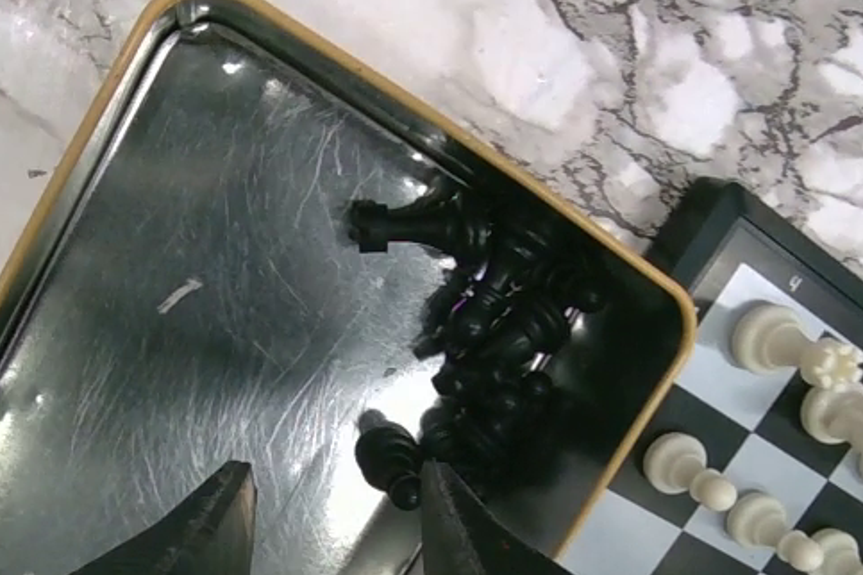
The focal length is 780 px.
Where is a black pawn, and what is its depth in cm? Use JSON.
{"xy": [390, 459], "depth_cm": 19.2}
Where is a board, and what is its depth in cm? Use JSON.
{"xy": [653, 550], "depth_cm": 20.6}
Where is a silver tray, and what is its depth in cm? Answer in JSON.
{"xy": [190, 340], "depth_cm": 17.6}
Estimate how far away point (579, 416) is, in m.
0.172
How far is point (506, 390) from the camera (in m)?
0.179
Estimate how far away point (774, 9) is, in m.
0.184
